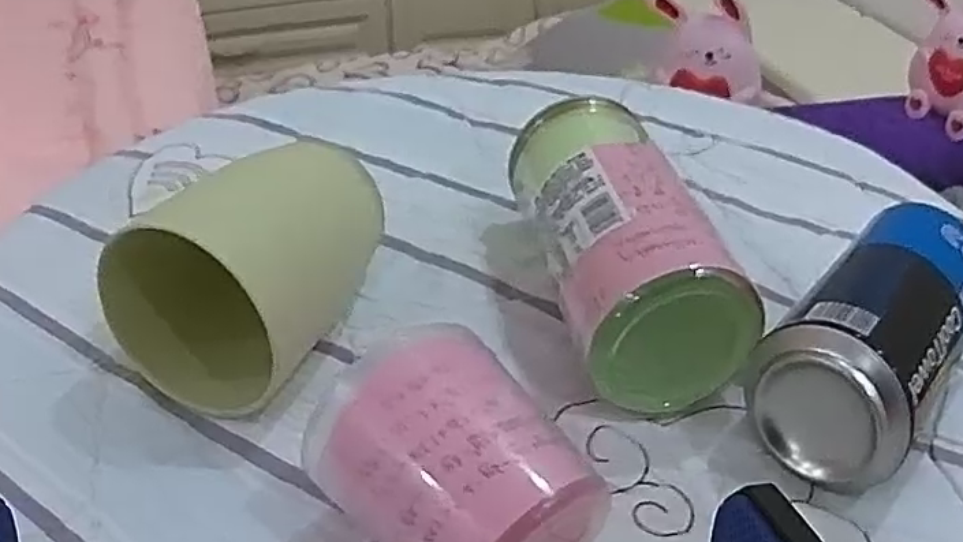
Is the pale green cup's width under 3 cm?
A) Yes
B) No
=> B)
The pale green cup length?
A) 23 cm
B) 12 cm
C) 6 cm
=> B)
